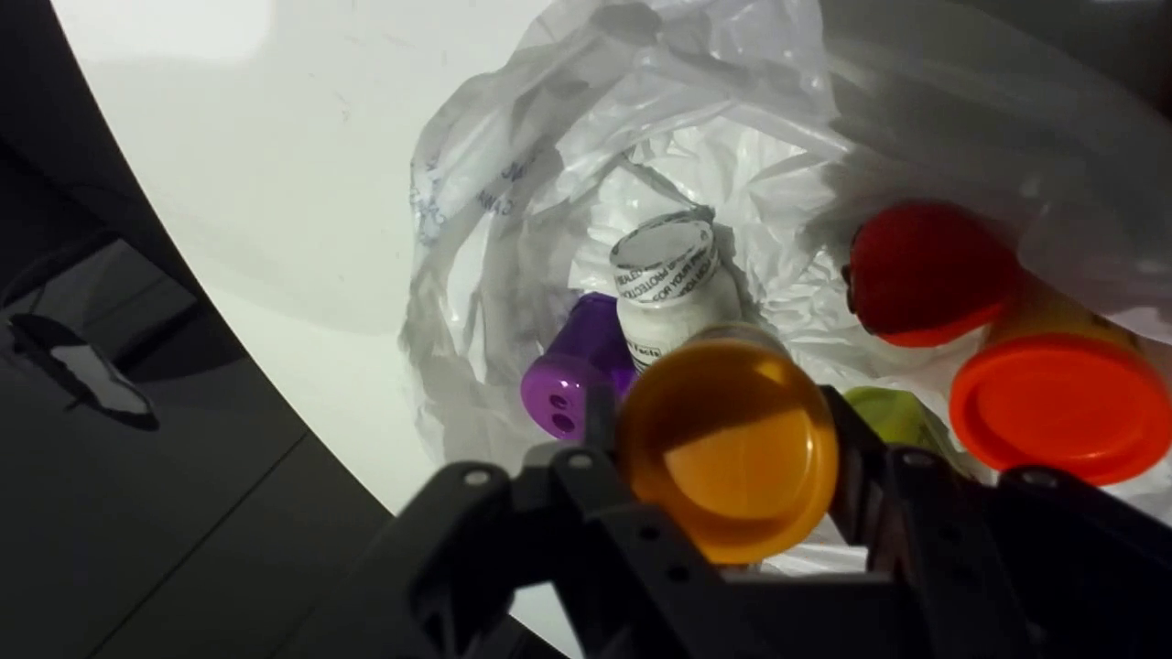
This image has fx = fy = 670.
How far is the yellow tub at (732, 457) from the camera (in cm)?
14.6
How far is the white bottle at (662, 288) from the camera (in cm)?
24.2
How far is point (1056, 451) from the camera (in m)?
0.192
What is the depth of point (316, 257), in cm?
40.3
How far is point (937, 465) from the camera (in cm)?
12.4
